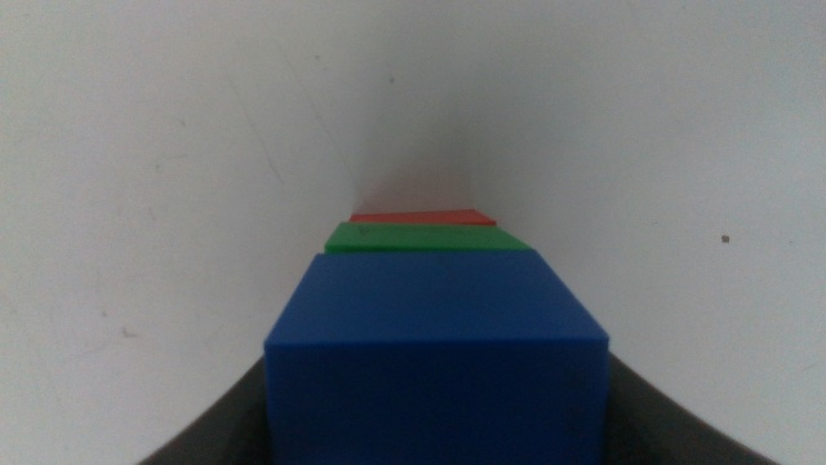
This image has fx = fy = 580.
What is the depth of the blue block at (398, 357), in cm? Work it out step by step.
Physical span ≈ 5.6 cm
Opposite edges: (265, 357), (607, 357)
Apparent span = 607 − 265 = 342 px
Depth = focal length × physical span / apparent span = 580 × 5.6 / 342 = 9.5 cm
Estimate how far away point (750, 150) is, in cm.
24.0
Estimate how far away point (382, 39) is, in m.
0.226
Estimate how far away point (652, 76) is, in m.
0.234
